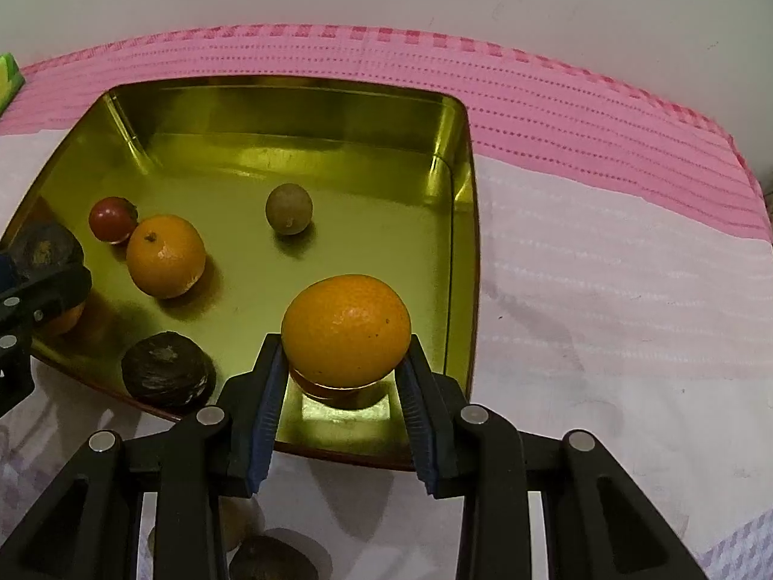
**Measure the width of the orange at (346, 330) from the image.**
3.8 cm

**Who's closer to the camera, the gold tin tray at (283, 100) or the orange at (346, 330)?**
the orange

